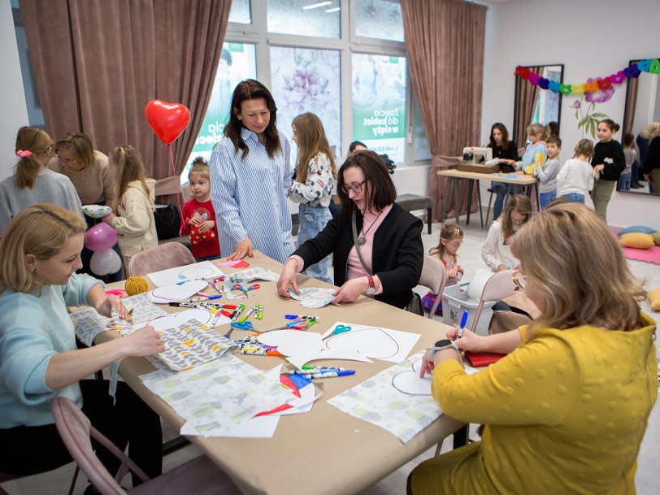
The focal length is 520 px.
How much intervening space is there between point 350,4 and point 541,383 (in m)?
5.49

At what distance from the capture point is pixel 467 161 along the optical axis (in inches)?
251

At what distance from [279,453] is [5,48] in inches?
142

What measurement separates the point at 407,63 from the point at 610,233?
5.83 meters

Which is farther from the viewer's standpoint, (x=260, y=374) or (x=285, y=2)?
(x=285, y=2)

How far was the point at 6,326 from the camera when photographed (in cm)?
131

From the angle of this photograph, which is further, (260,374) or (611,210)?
(611,210)

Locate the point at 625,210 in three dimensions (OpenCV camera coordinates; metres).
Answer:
(3.44, -0.43, 6.11)

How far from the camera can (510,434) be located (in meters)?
1.10

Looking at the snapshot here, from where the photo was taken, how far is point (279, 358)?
1.47 meters

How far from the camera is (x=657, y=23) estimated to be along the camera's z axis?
5535 millimetres

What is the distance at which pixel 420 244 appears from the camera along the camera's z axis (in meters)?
2.08

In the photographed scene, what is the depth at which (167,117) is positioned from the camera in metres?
3.52

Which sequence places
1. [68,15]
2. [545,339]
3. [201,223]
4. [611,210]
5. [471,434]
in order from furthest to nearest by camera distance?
[611,210] > [68,15] > [201,223] > [471,434] > [545,339]

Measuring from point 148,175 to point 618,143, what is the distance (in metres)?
4.76

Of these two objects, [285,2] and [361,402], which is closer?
[361,402]

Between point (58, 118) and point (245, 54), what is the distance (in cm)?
190

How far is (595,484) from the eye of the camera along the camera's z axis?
1.06m

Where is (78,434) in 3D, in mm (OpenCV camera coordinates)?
(-530, 394, 1096)

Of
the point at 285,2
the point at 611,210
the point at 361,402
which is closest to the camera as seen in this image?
the point at 361,402

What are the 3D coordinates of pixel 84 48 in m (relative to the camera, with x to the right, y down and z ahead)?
(-1.85, -1.49, 3.91)

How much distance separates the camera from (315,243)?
2.25 m

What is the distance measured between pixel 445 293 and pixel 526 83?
16.2 feet
